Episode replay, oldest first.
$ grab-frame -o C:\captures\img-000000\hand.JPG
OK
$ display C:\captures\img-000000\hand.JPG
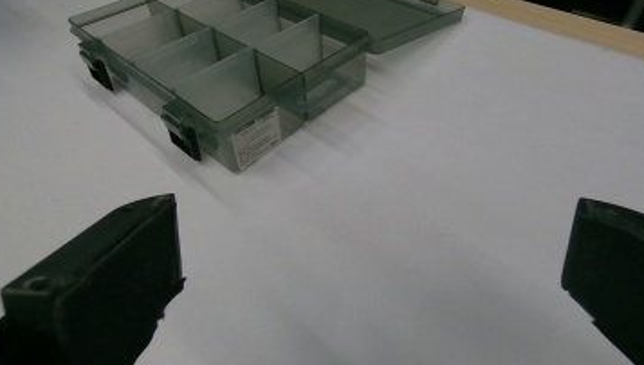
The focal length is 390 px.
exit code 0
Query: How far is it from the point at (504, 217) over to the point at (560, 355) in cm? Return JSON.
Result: {"value_cm": 7.0}
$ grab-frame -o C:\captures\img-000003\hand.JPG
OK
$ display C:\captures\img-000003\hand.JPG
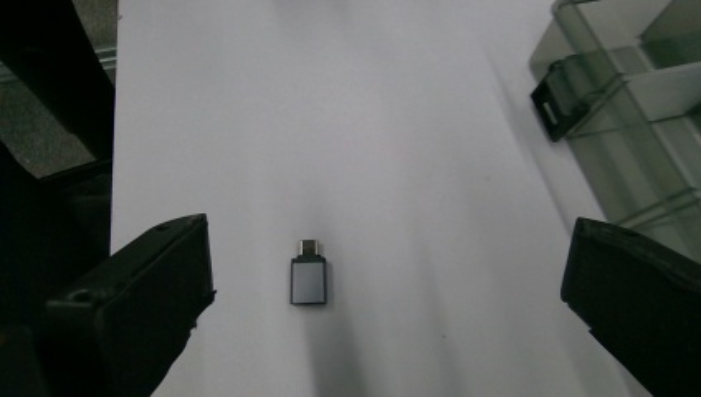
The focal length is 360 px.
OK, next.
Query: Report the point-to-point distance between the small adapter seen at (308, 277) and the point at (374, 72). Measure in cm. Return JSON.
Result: {"value_cm": 11.4}
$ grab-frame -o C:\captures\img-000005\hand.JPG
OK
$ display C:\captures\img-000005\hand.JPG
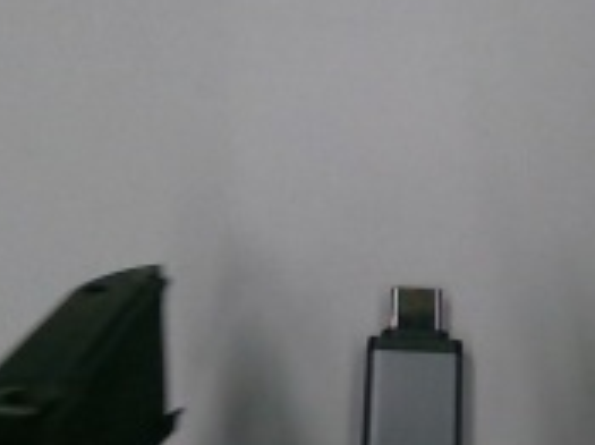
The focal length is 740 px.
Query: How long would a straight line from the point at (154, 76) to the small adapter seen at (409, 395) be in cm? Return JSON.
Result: {"value_cm": 7.4}
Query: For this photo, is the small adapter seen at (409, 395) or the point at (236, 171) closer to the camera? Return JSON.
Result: {"value": "small adapter seen at (409, 395)"}
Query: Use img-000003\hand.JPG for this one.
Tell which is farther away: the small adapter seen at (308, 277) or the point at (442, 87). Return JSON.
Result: {"value": "point at (442, 87)"}
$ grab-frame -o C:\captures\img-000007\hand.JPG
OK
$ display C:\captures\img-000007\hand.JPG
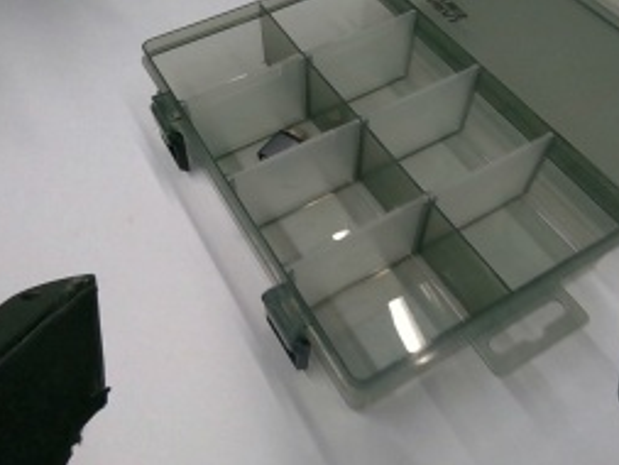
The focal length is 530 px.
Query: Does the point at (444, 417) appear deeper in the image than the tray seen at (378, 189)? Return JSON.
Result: {"value": false}
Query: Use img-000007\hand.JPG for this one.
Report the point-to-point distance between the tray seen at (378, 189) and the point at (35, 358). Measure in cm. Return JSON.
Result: {"value_cm": 19.3}
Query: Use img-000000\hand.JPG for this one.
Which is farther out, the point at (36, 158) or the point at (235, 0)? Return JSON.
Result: {"value": "point at (235, 0)"}
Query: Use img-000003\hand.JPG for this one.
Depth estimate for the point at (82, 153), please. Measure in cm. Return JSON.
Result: {"value_cm": 88.8}
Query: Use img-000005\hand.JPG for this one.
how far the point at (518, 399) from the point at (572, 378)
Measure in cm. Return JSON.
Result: {"value_cm": 0.9}
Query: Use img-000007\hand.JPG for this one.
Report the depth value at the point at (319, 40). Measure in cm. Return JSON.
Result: {"value_cm": 31.1}
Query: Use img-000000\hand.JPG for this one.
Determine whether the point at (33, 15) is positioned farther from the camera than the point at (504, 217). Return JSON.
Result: {"value": true}
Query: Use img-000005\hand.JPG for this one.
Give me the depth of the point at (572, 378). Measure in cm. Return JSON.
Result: {"value_cm": 11.2}
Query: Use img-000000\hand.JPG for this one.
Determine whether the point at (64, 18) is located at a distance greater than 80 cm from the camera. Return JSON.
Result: {"value": false}
